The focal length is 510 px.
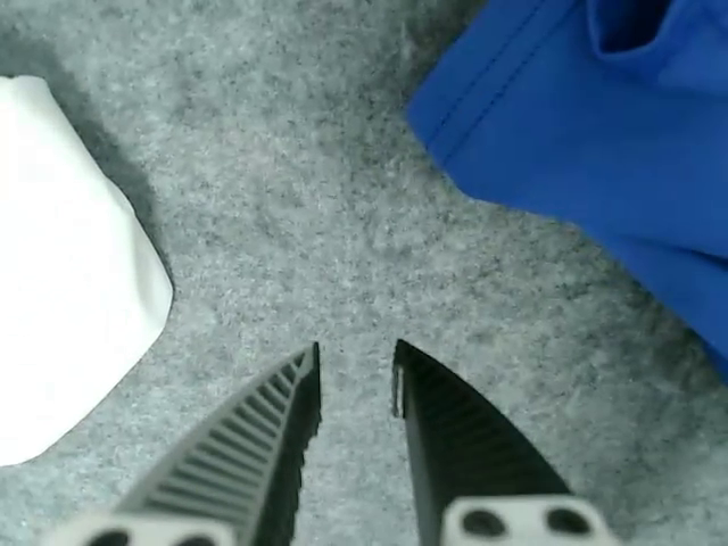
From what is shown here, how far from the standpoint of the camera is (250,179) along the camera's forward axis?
0.166 metres

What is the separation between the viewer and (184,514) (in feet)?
0.251

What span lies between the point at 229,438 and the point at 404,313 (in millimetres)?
105

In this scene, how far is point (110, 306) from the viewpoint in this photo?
0.167 metres

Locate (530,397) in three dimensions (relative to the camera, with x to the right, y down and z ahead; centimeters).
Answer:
(6.8, 4.9, 20.7)

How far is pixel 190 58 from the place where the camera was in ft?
0.492

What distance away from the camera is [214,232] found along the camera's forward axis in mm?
173

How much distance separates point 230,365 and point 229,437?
0.105 metres

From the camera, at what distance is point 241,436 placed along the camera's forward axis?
0.311 feet

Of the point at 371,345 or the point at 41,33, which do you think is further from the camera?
the point at 371,345

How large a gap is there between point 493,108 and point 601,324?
10.1 centimetres

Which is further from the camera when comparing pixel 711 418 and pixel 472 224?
pixel 711 418

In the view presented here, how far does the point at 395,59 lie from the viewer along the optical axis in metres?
0.152

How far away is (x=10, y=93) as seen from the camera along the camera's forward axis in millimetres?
135

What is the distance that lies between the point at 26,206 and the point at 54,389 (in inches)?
2.75

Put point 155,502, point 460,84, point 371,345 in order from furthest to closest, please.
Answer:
point 371,345 > point 460,84 > point 155,502

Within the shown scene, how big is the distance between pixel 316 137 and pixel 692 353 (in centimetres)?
16.8

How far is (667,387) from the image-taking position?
210 mm

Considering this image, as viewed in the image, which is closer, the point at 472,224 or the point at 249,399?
the point at 249,399

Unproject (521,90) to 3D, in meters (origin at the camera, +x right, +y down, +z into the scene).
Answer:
(0.042, -0.049, 0.137)

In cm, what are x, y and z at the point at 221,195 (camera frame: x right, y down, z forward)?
(-4.6, -2.6, 16.8)

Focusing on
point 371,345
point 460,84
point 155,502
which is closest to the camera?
point 155,502

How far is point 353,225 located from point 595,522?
11.9 centimetres
